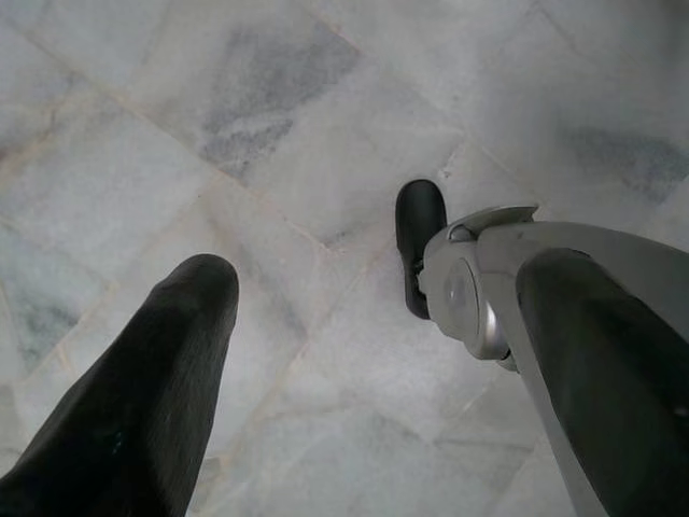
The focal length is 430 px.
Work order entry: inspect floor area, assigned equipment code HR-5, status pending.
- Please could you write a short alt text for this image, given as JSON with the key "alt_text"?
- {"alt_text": "Two black gripper fingers above a marble-patterned floor, with a grey leg-like part ending in a rounded black piece on the right."}
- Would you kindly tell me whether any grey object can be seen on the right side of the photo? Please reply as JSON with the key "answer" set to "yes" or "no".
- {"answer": "yes"}
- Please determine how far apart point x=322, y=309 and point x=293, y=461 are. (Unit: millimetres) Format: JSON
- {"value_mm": 232}
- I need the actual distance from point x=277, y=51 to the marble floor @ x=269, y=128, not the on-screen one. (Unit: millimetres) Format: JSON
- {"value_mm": 100}
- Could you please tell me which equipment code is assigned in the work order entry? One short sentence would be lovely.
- The assigned equipment code is HR-5.
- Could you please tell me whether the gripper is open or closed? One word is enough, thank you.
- Open
